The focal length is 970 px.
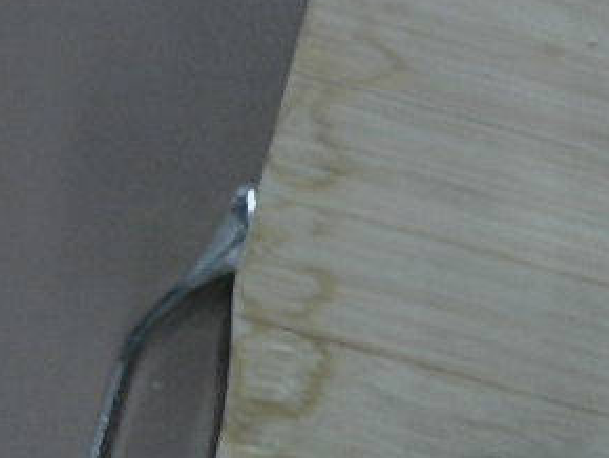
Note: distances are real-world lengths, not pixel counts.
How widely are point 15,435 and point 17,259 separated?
0.112 feet

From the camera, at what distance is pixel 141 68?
0.646 feet

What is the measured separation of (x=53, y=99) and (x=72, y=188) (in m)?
0.018

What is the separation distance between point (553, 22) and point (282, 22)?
0.054 meters

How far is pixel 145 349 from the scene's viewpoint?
19.6 centimetres

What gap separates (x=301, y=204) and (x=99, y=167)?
0.045 meters

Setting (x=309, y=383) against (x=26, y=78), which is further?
(x=26, y=78)

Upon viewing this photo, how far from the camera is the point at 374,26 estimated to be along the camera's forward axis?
0.175 metres

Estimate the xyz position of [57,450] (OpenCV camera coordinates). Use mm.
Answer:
(-47, 43, 197)

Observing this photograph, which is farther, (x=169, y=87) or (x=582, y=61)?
(x=169, y=87)

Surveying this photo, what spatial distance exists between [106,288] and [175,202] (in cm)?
2.1

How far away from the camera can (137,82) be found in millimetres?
197

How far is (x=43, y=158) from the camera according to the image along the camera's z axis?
0.199 m

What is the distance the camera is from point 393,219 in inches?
6.87

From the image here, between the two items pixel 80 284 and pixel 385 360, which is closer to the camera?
pixel 385 360

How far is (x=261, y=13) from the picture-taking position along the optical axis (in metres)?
0.194

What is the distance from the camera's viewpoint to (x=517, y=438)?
17.2 cm

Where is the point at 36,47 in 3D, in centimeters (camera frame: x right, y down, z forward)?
(-5.2, -3.6, 19.9)

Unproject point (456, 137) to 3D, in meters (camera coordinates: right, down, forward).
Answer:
(0.027, -0.017, 0.173)

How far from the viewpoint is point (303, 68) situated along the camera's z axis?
177mm

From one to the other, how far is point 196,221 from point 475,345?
0.061m
